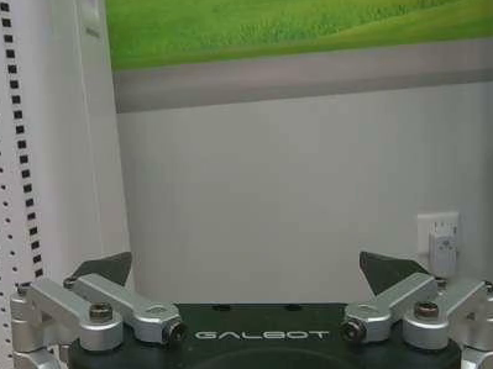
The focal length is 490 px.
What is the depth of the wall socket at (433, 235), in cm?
92.0
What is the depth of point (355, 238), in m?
0.995
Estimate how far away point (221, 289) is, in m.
1.024
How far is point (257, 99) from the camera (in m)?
0.967
